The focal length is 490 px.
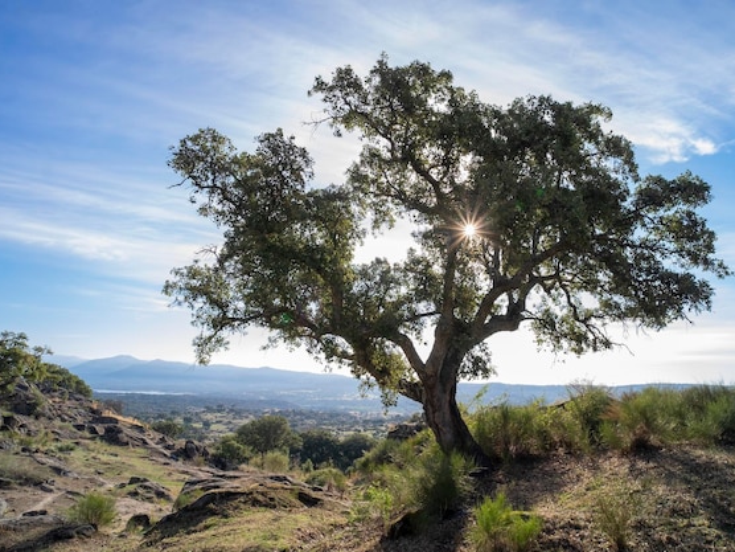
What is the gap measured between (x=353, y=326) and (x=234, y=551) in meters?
5.58

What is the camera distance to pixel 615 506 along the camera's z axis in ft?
22.2

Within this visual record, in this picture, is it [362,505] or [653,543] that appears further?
[362,505]

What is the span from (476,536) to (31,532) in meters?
12.0

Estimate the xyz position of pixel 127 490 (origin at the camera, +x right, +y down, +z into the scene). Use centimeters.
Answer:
(-1307, 1166, 2716)

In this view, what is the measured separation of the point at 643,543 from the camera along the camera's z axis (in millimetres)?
6442

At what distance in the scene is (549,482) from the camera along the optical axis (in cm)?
1052

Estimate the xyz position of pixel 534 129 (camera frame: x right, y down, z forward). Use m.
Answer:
(4.14, -3.63, 12.13)

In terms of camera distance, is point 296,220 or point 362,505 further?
point 296,220

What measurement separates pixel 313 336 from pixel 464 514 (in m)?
6.39

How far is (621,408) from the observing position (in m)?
12.3

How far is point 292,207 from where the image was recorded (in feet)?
43.0

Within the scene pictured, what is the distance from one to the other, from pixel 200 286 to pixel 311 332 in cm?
333

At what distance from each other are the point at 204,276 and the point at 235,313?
4.68 ft

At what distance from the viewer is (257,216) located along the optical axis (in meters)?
13.0

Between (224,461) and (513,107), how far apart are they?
56.1 meters

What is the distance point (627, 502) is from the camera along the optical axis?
7.34 m

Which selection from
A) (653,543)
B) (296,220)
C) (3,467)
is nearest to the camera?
(653,543)

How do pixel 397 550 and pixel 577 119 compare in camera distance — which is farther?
pixel 577 119

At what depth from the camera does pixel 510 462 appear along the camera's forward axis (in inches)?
499

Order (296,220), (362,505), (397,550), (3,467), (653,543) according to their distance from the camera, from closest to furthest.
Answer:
(653,543), (397,550), (362,505), (296,220), (3,467)

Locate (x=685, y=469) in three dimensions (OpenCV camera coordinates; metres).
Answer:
(5.90, 3.58, 9.06)

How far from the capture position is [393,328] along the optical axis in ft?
41.4
